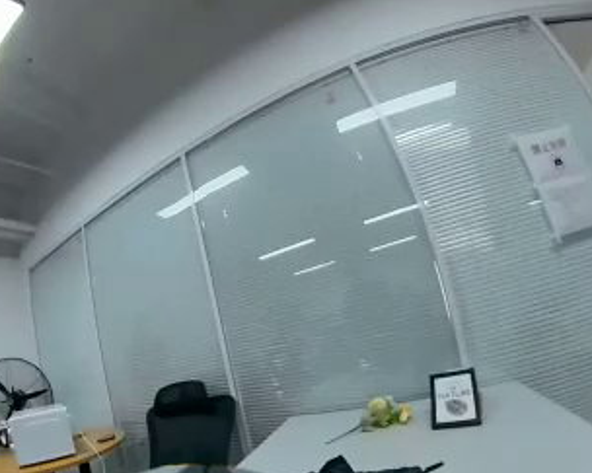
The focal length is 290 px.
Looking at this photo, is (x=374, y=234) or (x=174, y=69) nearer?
(x=374, y=234)

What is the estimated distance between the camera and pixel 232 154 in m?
1.74

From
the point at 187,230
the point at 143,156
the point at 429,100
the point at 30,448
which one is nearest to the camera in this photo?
the point at 30,448

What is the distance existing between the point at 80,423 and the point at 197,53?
311.4cm

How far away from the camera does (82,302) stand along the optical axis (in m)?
1.89

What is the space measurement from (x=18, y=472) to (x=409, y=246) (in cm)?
210.8

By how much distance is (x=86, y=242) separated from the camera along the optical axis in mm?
2009

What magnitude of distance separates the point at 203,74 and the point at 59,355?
2.59 metres

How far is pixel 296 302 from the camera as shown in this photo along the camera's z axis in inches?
55.99

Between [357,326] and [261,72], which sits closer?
[357,326]

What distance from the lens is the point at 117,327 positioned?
5.629 feet

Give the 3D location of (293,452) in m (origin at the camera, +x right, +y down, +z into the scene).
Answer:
(0.029, 0.696, 0.811)

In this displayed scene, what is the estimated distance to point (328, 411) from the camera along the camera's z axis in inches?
48.94

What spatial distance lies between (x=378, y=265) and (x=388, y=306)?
18.5 centimetres

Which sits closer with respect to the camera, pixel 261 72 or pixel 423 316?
pixel 423 316

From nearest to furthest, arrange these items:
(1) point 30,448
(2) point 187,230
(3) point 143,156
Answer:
1. (1) point 30,448
2. (2) point 187,230
3. (3) point 143,156

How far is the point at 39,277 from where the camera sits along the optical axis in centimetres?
218.5

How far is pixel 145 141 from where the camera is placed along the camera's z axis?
201.9cm

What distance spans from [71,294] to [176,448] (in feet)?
5.53

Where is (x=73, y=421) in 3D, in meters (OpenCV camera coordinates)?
(-1.864, 1.524, 1.677)

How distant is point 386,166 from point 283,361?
1051 mm

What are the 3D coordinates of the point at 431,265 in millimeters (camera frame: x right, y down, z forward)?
(589, 105, 1305)

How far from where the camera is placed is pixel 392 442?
0.77 meters
